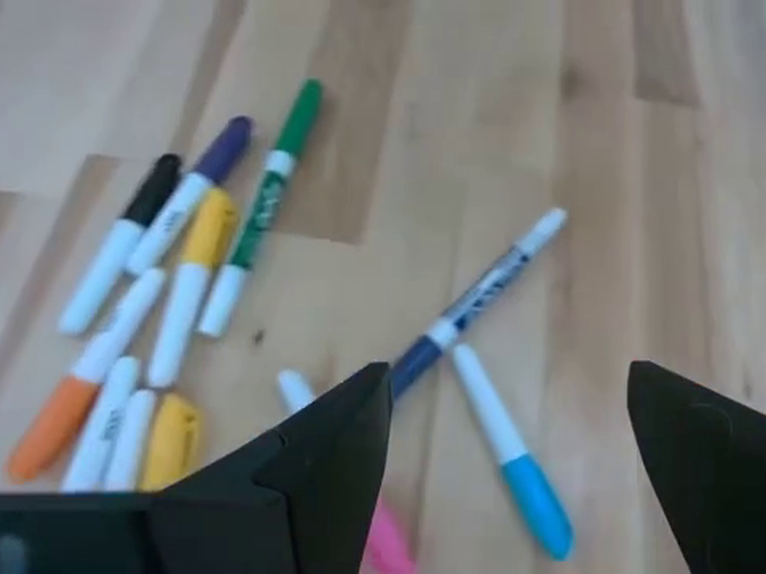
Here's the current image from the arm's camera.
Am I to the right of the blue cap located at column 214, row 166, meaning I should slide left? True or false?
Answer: True.
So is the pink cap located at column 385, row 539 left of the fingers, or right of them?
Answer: Left.
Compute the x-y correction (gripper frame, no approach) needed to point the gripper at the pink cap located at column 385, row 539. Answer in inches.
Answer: Left by 1.5 in and down by 3.6 in.
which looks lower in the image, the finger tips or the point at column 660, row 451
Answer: The point at column 660, row 451.
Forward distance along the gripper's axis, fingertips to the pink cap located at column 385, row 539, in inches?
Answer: 1.8 in.
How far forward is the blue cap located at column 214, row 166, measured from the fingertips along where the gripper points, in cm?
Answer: 14.2 cm.
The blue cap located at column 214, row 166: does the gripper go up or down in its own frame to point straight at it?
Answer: Up.
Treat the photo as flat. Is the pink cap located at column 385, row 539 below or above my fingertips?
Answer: Below.
